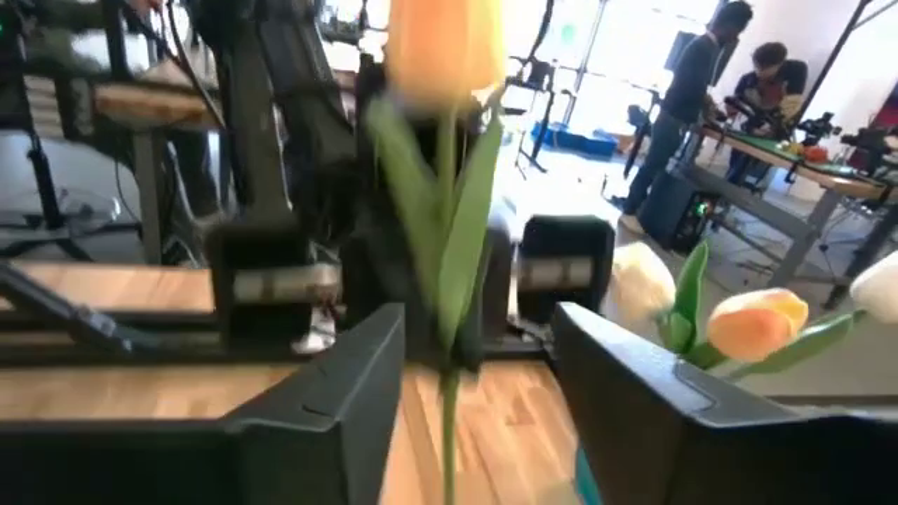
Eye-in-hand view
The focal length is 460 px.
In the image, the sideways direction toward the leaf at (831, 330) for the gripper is right.
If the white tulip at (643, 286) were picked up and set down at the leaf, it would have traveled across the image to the right.
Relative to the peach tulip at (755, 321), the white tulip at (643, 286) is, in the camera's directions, 3.6 cm to the left, 1.3 cm up and 3.6 cm forward.
